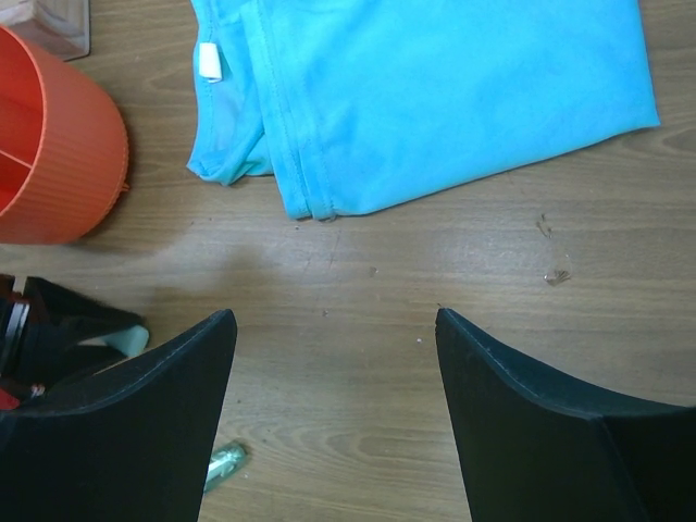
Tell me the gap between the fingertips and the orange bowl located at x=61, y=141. Around 236 millimeters.
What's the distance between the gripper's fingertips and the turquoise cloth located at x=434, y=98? Around 201 millimeters.
